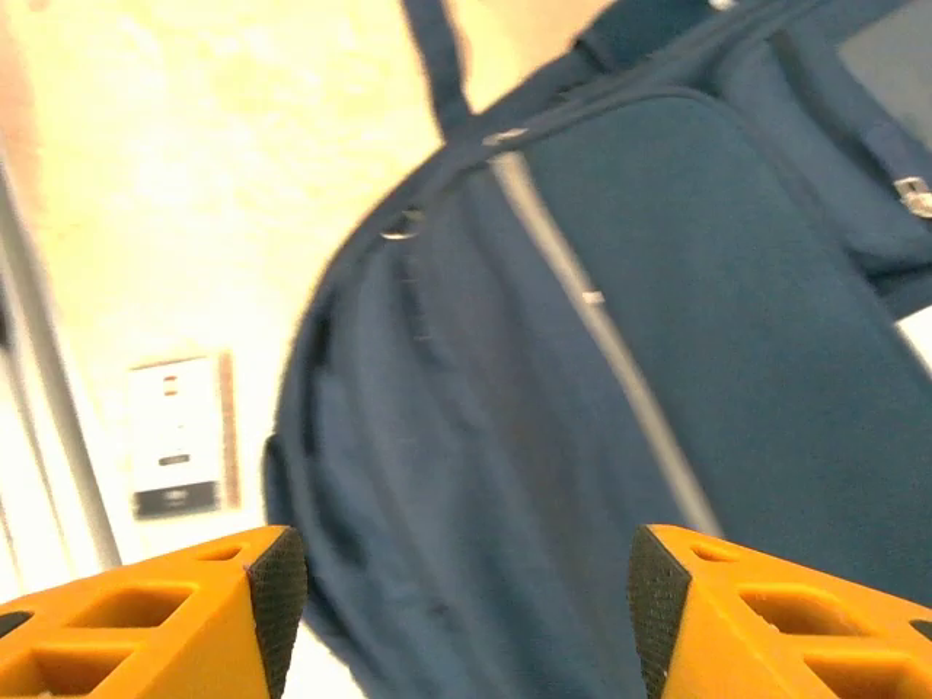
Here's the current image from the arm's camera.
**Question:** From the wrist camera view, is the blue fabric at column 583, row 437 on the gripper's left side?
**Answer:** Nope

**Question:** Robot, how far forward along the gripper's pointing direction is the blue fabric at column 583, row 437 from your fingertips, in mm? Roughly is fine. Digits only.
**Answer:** 92

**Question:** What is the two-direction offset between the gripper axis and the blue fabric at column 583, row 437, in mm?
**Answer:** right 39, down 43

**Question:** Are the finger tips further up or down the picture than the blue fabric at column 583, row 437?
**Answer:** Down

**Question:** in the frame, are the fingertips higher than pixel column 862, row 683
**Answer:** Yep

